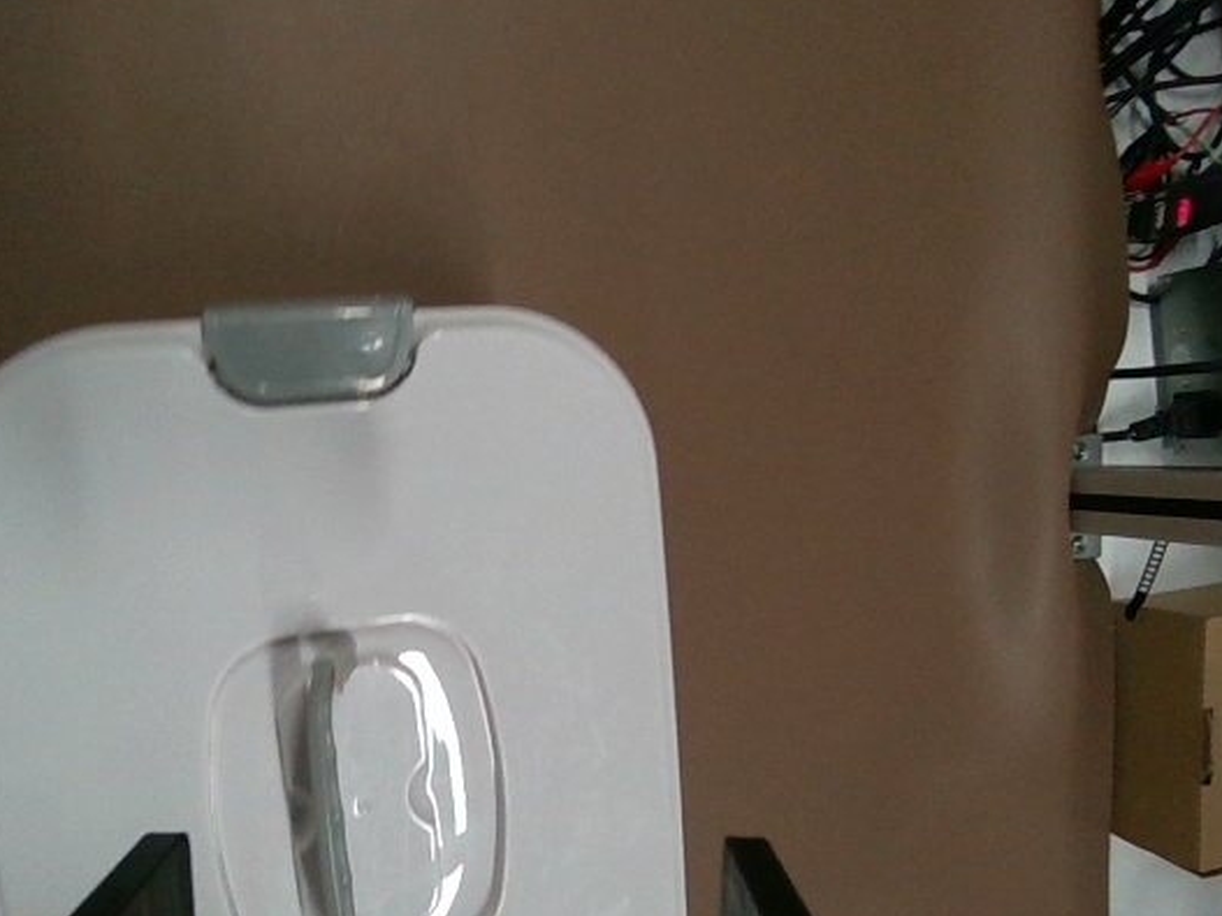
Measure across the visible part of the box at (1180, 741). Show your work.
Physical size ≈ 17.6 cm
Endpoints: (1180, 592), (1180, 863)
Size in pixels = 863 - 592 = 271 px
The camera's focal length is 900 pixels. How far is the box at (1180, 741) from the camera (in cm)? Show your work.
Depth = focal length × physical size / size in pixels = 900 × 17.6 / 271 = 58.5 cm
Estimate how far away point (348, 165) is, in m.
0.426
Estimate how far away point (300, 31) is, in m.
0.414
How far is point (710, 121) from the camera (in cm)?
47.5
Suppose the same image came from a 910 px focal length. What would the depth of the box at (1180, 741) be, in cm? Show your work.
Depth = focal length × physical size / size in pixels = 910 × 17.6 / 271 = 59.1 cm
